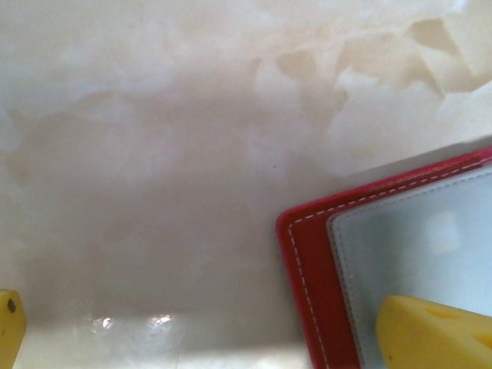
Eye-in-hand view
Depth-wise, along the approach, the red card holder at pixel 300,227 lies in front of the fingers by 0.013 m.
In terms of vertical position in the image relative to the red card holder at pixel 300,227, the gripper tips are further down.
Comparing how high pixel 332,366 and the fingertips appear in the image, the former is lower.
